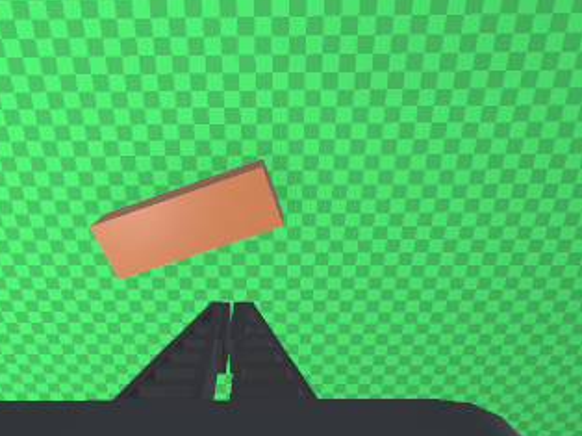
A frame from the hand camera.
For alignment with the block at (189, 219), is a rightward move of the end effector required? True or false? false
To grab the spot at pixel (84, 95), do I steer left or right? left
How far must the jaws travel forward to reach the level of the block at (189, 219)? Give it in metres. 0.117 m
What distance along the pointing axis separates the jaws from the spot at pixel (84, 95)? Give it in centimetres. 13.9 cm
